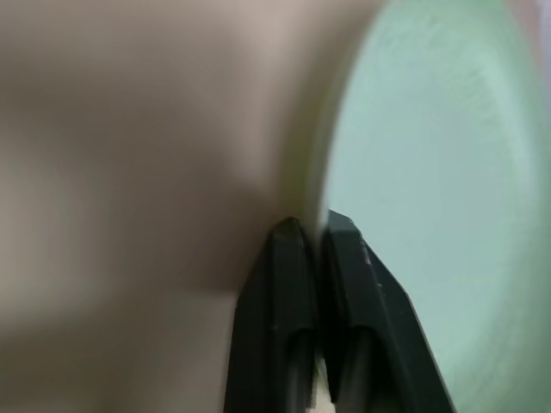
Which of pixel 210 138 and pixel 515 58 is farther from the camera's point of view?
pixel 515 58

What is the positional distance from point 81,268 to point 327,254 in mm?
53

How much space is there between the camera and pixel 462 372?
0.15m

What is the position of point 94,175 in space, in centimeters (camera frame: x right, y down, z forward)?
(-4.0, -0.7, 7.5)

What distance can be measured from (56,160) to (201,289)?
0.141 feet

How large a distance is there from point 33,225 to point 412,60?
138 mm

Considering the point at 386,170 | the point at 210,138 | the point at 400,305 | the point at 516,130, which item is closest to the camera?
the point at 400,305

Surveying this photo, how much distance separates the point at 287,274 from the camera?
0.07 metres

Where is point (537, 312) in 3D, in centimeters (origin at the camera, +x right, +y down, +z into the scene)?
(13.6, 5.5, 17.2)

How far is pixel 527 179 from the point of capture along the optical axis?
0.19 meters

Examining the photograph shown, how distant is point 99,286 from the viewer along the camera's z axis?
0.240ft

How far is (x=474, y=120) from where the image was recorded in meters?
0.17

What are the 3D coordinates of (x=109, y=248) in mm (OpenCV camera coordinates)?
(-36, 9, 76)

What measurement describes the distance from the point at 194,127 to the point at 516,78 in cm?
17.2

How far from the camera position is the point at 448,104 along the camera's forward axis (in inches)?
6.09

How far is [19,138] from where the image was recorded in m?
0.07

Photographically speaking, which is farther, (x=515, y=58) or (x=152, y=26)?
(x=515, y=58)

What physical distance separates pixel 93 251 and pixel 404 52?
126 mm

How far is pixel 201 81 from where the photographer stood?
0.09m

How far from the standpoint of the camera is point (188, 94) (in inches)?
3.51

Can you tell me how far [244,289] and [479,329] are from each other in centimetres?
15.4

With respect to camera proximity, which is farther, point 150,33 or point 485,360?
point 485,360

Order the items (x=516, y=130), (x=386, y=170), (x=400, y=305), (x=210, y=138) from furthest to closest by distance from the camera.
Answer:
(x=516, y=130), (x=386, y=170), (x=210, y=138), (x=400, y=305)
